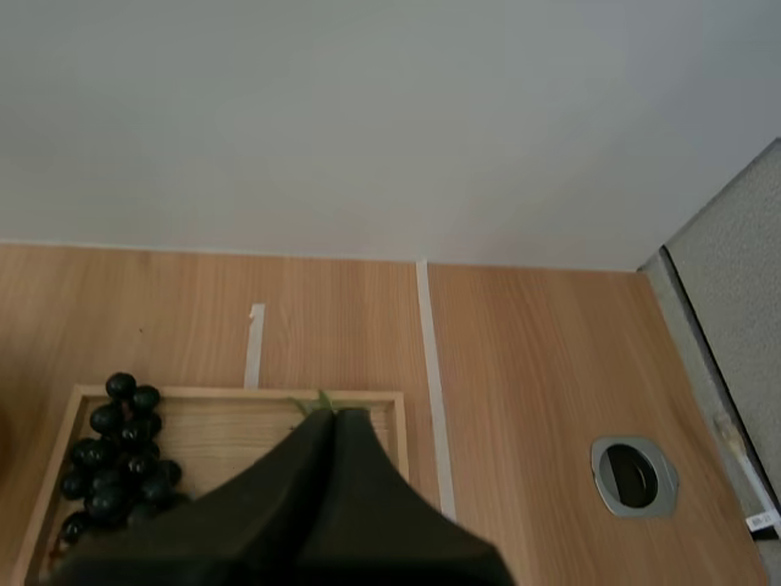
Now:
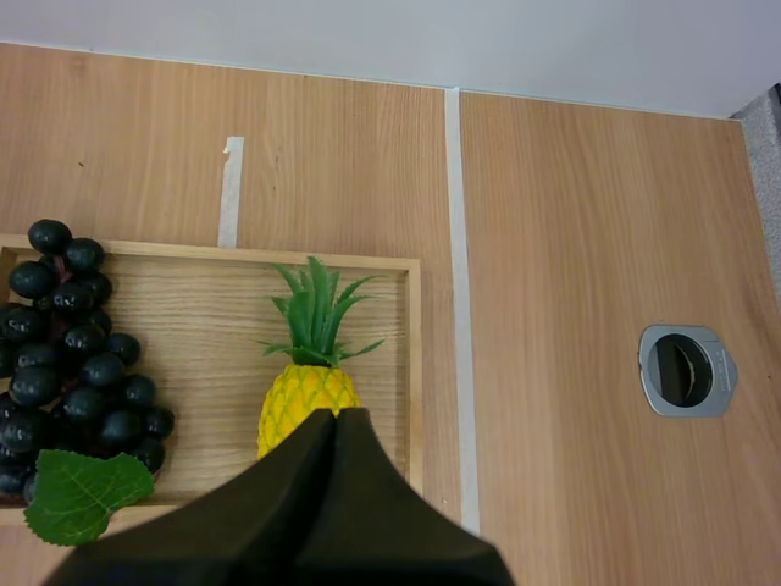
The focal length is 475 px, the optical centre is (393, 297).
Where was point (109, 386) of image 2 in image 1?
[159, 501]
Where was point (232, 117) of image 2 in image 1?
[256, 291]
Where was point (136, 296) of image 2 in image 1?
[178, 430]
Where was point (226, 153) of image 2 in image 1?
[251, 317]
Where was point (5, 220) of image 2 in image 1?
[82, 374]
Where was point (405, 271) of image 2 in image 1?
[392, 402]
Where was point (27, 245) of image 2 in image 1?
[102, 393]
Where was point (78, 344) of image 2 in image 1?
[137, 469]
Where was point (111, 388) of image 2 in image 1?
[161, 503]
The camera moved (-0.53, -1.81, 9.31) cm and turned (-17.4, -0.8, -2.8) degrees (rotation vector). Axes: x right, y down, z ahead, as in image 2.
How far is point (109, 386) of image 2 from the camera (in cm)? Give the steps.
Match in image 1: (159, 501)
Lens distortion: small
Without the rotation = (159, 501) rotated by (17.4, 0.8, 2.8) degrees = (178, 335)
Disparity in x = 178 - 109 = 69 px
Pixels from centre = 178 - 393 = -215 px
Depth = (focal length · move right - pixels from centre · move ahead) / disparity = (475 · (-0.53) - (-215) · 9.31) / 69 = (-251.75 - (-2001.65)) / 69 = 1749.9 / 69 = 25.4 cm
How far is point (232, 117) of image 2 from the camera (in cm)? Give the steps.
Match in image 1: (256, 291)
Lens distortion: small
Without the rotation = (256, 291) rotated by (17.4, 0.8, 2.8) degrees = (260, 135)
Disparity in x = 260 - 232 = 28 px
Pixels from centre = 260 - 393 = -133 px
Depth = (focal length · move right - pixels from centre · move ahead) / disparity = (475 · (-0.53) - (-133) · 9.31) / 28 = (-251.75 - (-1238.23)) / 28 = 986.48 / 28 = 35.2 cm
